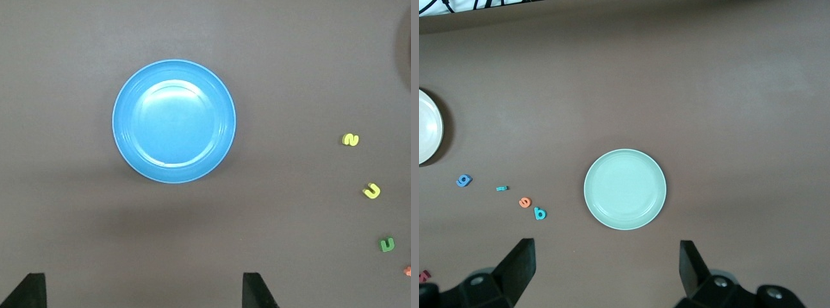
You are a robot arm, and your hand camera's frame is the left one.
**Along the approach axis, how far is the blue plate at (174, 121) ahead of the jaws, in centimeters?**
about 39.3 cm

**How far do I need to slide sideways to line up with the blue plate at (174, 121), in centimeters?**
right: 2.3 cm

